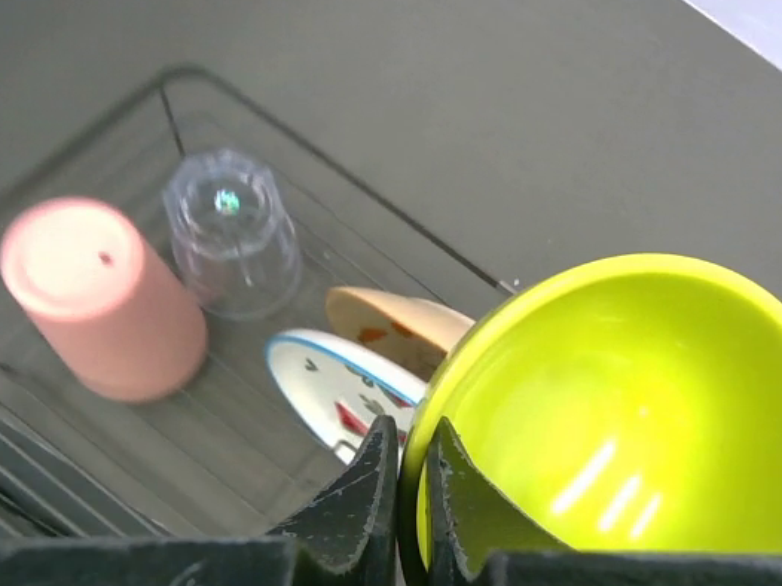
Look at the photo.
Q: Poking the salmon-pink cup seen at [79, 268] so it moves away from the image's vertical centre line: right or left side?
a) left b) right
A: b
Q: Want the salmon-pink cup seen at [79, 268] farther from the image centre? Push it from which side, left or right?
a) left b) right
A: b
Q: If arms enter from the left and right edges of the photo and the nearer arm always does the grasp, should the left arm take the dish rack seen at [217, 458]?
a) yes b) no
A: a
